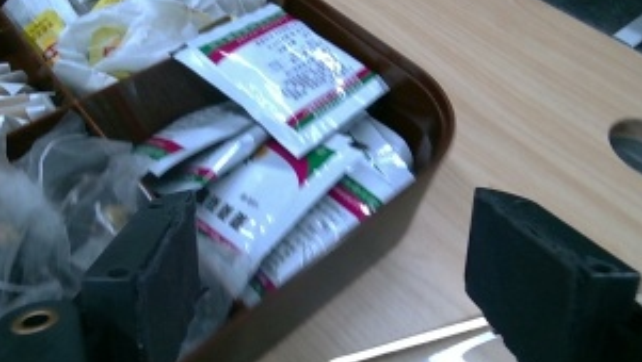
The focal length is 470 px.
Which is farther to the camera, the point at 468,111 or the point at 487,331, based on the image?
the point at 468,111

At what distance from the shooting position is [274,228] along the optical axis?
17.7 cm

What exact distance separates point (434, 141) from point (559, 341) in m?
0.141

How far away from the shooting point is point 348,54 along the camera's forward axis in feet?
0.742

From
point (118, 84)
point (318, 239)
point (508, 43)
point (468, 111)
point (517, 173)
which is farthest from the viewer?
point (508, 43)

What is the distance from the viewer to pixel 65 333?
5.8 centimetres

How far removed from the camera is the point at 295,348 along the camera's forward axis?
0.196 m

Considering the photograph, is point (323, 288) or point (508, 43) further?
point (508, 43)

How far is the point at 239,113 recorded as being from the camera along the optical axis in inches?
8.42

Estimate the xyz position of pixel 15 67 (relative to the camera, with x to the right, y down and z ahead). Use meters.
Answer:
(-0.171, -0.064, 0.250)

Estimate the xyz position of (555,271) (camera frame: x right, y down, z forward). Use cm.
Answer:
(3.6, 1.4, 7.3)

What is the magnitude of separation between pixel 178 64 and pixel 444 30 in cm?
20.2

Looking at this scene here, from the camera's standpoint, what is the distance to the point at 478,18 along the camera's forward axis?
352mm

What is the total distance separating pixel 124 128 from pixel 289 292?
0.124 meters

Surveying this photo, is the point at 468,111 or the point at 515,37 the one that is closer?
the point at 468,111

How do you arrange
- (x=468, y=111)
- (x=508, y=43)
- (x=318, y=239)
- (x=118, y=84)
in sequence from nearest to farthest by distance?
(x=318, y=239) < (x=118, y=84) < (x=468, y=111) < (x=508, y=43)

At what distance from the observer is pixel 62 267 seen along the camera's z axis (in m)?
0.149

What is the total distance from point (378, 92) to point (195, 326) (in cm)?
13.3

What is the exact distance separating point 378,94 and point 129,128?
122mm

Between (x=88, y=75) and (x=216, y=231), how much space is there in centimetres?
10.2

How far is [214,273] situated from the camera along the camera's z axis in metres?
0.154

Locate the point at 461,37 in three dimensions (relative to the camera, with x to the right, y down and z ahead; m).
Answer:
(0.099, -0.102, 0.336)

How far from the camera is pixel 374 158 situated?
203 mm
